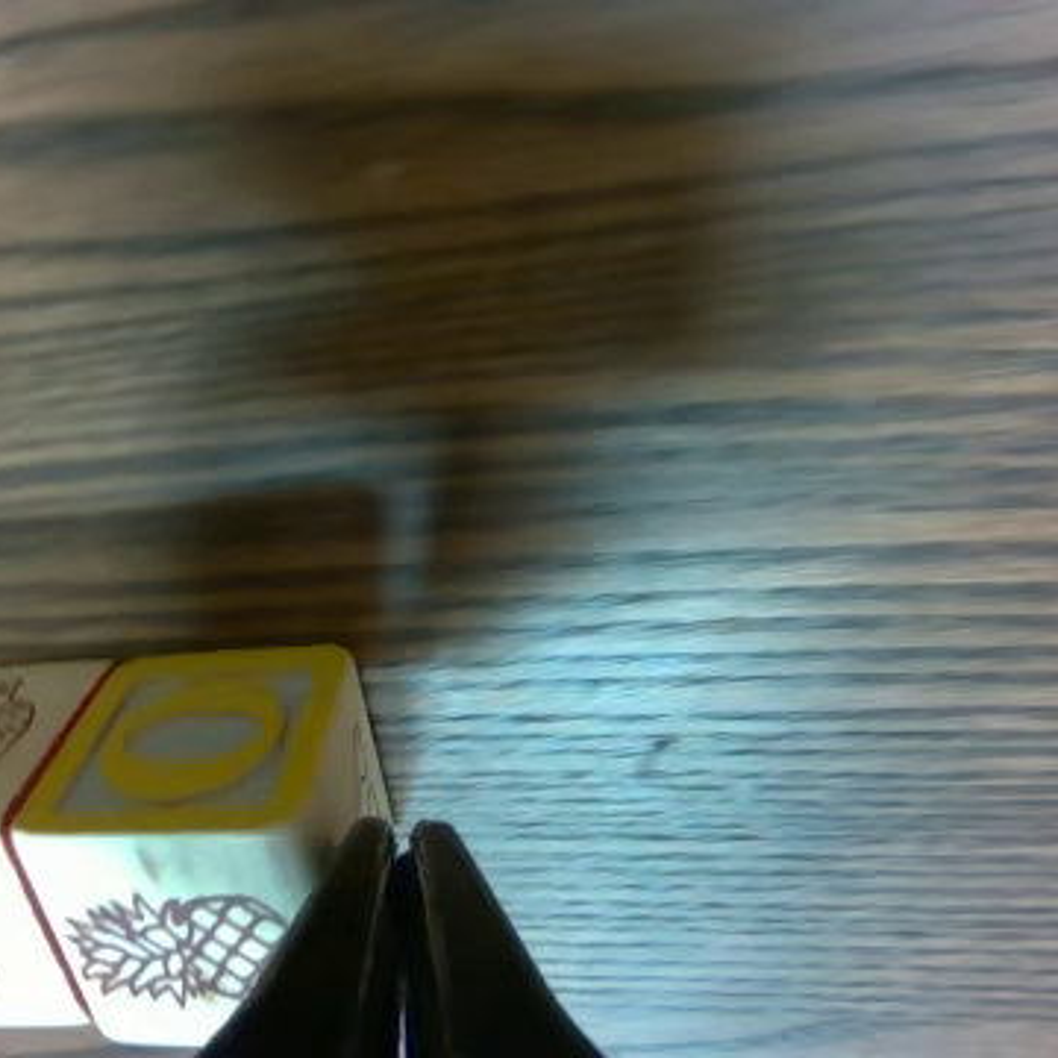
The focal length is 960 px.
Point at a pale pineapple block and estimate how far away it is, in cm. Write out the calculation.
Position in the image: (207, 789)
Endpoints: (70, 968), (328, 648)
Size in the image = √((328 − 70)² + (968 − 648)²) = 411 px
Real size ≈ 4.3 cm
Distance = focal length × real size ÷ size in the image = 960 × 4.3 ÷ 411 = 10.0 cm
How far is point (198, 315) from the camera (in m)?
0.097
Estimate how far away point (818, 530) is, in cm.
9.9
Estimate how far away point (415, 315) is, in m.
0.094
